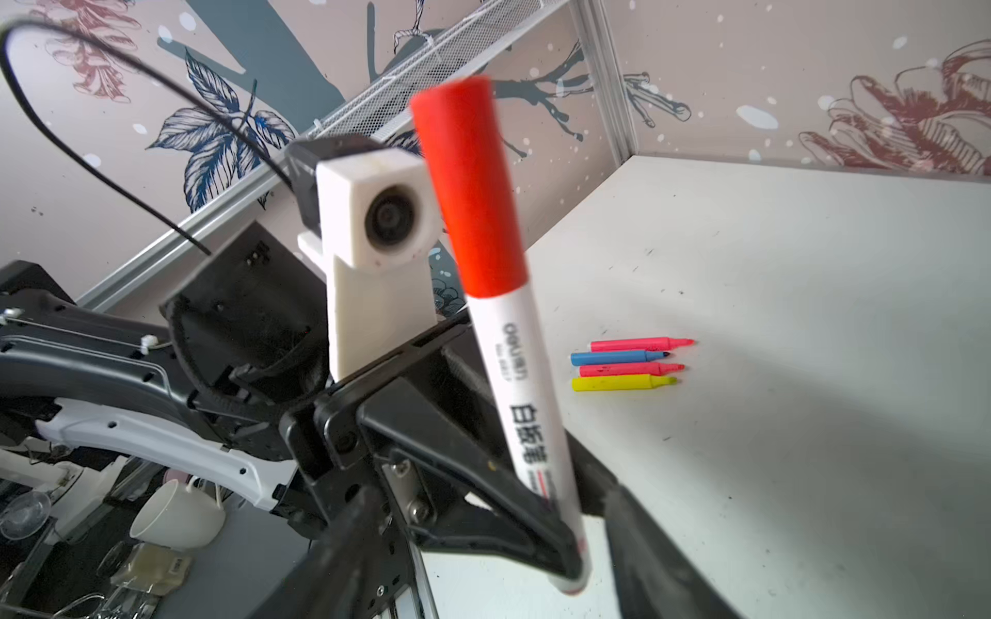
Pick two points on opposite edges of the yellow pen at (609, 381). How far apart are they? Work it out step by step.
Real span ≈ 11.8 cm
Opposite edges: (572, 383), (677, 380)
Span in the image = sqrt((677 - 572)^2 + (383 - 380)^2) = 105 px
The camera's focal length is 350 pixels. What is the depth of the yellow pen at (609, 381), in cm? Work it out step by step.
Distance from the camera = focal length * real span / span in the image = 350 * 11.8 / 105 = 39.3 cm
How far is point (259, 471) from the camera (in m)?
0.338
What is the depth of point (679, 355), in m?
0.407
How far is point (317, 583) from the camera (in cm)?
6.3
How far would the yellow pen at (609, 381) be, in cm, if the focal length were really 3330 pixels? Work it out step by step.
Distance from the camera = focal length * real span / span in the image = 3330 * 11.8 / 105 = 374.2 cm
